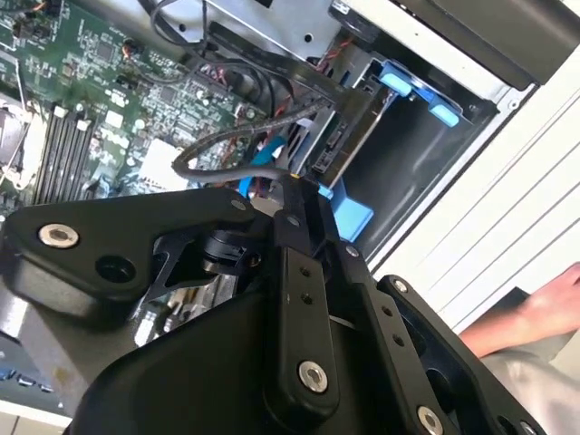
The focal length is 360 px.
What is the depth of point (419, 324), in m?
0.11
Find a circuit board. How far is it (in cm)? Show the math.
Pixel: (77, 72)
Edge pixels: (28, 98), (240, 98)
Apparent size = 240 - 28 = 212 px
Real size: about 19.2 cm
Distance = focal length * real size / apparent size = 360 * 19.2 / 212 = 32.6 cm
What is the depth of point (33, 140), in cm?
33.9
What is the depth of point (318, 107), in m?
0.21
